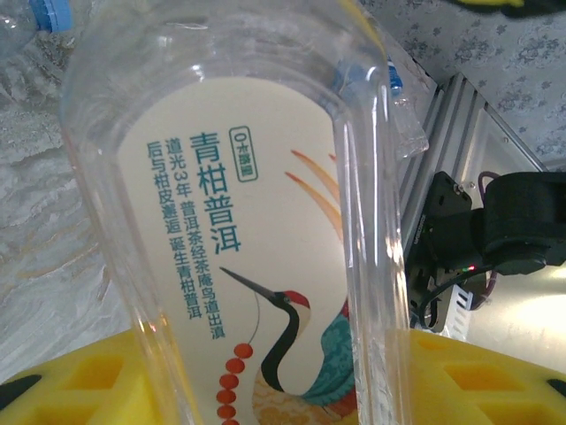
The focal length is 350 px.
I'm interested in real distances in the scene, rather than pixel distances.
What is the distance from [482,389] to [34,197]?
0.270 meters

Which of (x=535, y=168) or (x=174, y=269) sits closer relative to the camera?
(x=174, y=269)

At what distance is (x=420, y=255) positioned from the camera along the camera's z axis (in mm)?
394

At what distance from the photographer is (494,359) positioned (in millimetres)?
69

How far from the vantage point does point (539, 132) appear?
58.4 cm

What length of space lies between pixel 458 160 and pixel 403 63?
16.0 cm

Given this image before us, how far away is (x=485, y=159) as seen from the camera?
1.754 ft

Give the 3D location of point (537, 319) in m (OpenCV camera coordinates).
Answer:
(0.362, 0.154, 0.497)

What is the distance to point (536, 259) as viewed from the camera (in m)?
0.298

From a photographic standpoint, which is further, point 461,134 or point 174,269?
point 461,134

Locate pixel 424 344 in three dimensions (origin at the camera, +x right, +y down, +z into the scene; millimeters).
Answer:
(30, 29, 76)

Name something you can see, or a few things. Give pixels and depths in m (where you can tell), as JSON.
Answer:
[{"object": "cream label", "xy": [238, 265], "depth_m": 0.058}, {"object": "clear crane-label bottle", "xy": [238, 221]}]

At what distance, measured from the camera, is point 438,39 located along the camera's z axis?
54.1 cm

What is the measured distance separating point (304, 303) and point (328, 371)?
1.5 cm

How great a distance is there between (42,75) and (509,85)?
0.619 metres

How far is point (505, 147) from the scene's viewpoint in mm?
578

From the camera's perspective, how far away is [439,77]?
0.585 m
